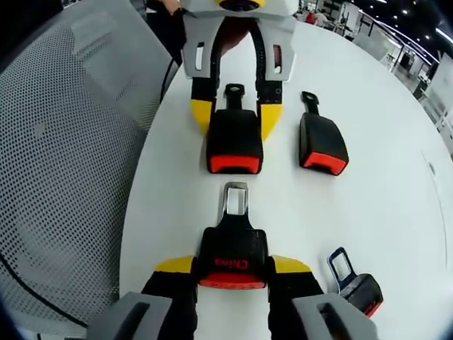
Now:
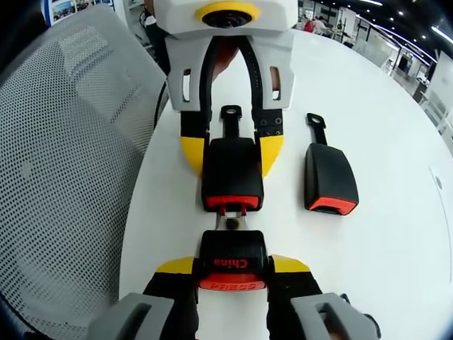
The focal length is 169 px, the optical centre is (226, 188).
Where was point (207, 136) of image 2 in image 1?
[214, 101]
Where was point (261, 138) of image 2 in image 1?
[262, 105]
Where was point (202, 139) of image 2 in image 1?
[210, 103]
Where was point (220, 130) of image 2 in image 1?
[224, 103]
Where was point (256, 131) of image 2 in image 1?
[258, 100]
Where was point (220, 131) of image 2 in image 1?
[224, 104]
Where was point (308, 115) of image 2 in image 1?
[303, 92]
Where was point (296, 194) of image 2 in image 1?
[291, 155]
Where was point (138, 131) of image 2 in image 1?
[147, 104]
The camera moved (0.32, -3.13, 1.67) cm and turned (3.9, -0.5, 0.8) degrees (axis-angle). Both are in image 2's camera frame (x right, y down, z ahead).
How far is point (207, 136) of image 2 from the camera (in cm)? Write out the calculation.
Same point in image 1: (214, 101)
Lens distortion: too large to triangulate
Estimated depth ≈ 14.0 cm
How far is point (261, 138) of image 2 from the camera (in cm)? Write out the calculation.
Same point in image 1: (262, 105)
Lens distortion: too large to triangulate
Estimated depth ≈ 14.0 cm
